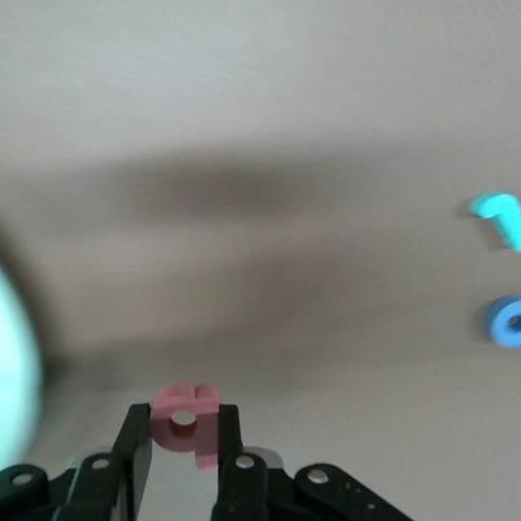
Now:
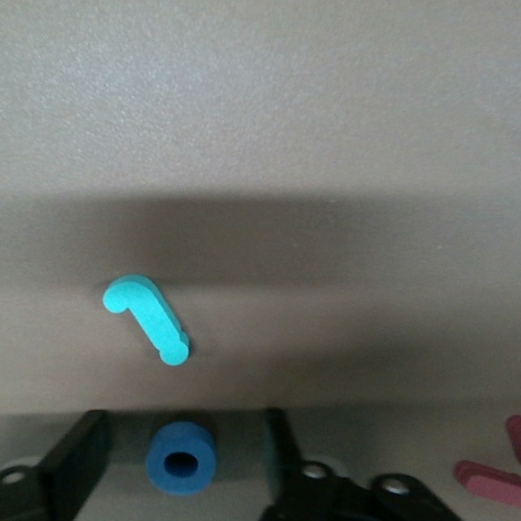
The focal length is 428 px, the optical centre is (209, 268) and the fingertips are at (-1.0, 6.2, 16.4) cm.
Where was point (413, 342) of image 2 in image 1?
out of view
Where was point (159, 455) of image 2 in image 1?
[501, 319]
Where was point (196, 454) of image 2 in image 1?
out of view
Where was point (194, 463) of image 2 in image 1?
out of view
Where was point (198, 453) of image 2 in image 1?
out of view
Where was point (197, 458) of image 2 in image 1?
out of view
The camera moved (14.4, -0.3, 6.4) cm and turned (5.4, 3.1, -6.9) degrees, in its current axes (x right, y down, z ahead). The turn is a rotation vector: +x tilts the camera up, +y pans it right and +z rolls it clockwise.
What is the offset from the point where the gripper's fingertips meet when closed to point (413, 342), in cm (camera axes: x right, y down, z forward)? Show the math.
Match in image 1: out of view, so can't triangulate
Depth ≈ 14.4 cm
Right of the camera = (x - centre x) * depth / focal length = (413 - 209) * 14.4 / 428 = 6.9 cm
Down from the camera = (y - centre y) * depth / focal length = (342 - 268) * 14.4 / 428 = 2.5 cm
From the fingertips = (right, down, depth) - fingertips = (6.9, 2.5, 14.4) - (-1.0, 6.2, 16.4) = (7.9, -3.7, -2.0) cm
Would closing now pinch that exact spot? no
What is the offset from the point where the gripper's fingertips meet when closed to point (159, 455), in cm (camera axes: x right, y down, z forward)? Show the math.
Match in image 1: (501, 319)
Lens distortion: small
With the camera's turn undone = (501, 319) rotated by (-5.4, -3.1, 6.9) degrees = (463, 391)
Disparity in x = 463 - 159 = 304 px
Pixels from centre = 463 - 209 = 254 px
Depth = (focal length * move right - pixels from centre * move ahead) / disparity = (428 * 14.4 - 254 * 6.4) / 304 = (6163.2 - 1625.6) / 304 = 4537.6 / 304 = 14.9 cm
Right of the camera = (x - centre x) * depth / focal length = (159 - 209) * 14.9 / 428 = -1.7 cm
Down from the camera = (y - centre y) * depth / focal length = (455 - 268) * 14.9 / 428 = 6.5 cm
From the fingertips = (right, down, depth) - fingertips = (-1.7, 6.5, 14.9) - (-1.0, 6.2, 16.4) = (-0.7, 0.3, -1.5) cm
Would closing now pinch that exact spot? yes
